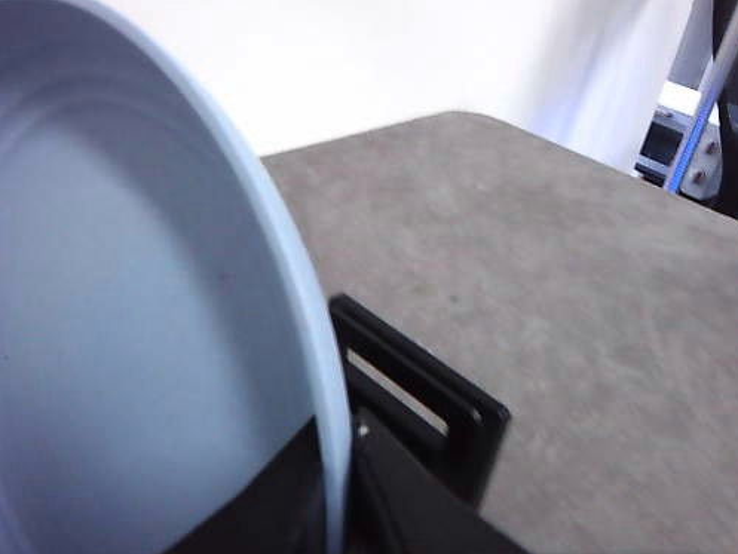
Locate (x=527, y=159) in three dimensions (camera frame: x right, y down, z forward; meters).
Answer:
(0.187, -0.139, 0.811)

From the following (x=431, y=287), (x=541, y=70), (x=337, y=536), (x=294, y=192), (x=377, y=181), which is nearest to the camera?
(x=337, y=536)

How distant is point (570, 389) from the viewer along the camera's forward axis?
0.47 meters

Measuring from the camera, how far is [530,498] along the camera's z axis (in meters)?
0.38

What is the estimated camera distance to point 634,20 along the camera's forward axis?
1.17 m

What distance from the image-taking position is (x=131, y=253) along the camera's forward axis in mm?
166

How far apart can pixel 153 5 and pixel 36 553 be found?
1.554 feet

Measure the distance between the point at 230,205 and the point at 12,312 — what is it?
0.300ft

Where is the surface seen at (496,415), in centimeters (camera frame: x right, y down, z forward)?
(6.0, 6.5, 32.0)

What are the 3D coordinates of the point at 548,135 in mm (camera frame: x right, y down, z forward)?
(301, -237, 1156)

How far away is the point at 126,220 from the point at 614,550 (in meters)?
0.31

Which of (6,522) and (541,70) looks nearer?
(6,522)

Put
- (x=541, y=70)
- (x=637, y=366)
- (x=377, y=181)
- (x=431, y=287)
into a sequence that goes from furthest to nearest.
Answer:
(x=541, y=70) > (x=377, y=181) > (x=431, y=287) > (x=637, y=366)

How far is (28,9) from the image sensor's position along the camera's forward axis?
0.15 meters

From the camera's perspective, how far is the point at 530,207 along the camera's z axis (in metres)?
0.70

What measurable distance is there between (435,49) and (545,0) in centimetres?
22.6

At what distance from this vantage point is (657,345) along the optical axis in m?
0.52

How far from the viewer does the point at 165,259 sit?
0.530 feet

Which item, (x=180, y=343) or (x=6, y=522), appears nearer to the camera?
(x=180, y=343)

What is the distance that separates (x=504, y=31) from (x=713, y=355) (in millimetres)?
565

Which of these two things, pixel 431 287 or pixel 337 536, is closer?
pixel 337 536

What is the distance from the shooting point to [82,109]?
6.54 inches

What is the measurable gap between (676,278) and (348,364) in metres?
0.37
